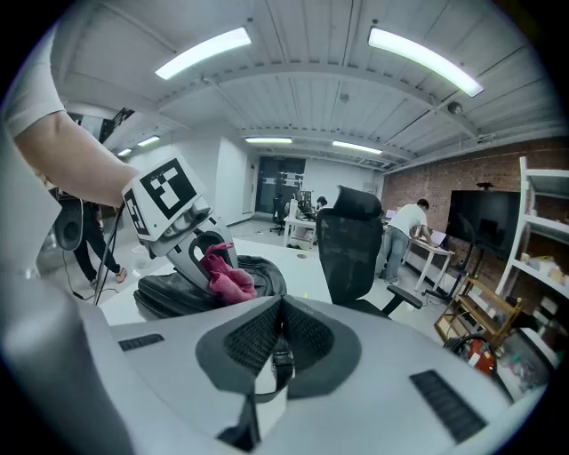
<question>What's the camera-distance offset of the spot at pixel (391,193) beyond the spot at pixel (337,282) in meters?</question>
<answer>2.92</answer>
<question>Does the camera see the spot at pixel (233,154) at a greater distance than the spot at pixel (223,118)? Write 1 for yes and 0 for no.</question>
<answer>1</answer>
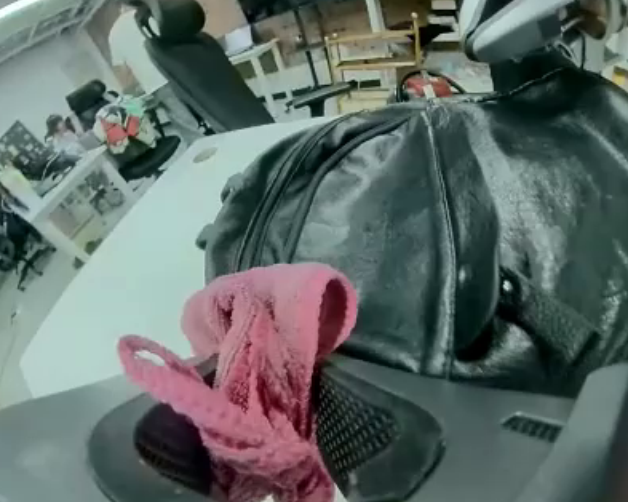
<question>What's the camera-distance offset of the spot at pixel (95,237) beyond the spot at pixel (334,414) in meters?</question>
<answer>1.62</answer>
<question>Does the camera see the spot at pixel (371,56) at a greater distance than the spot at pixel (270,310)? Write 1 for yes and 0 for no.</question>
<answer>1</answer>
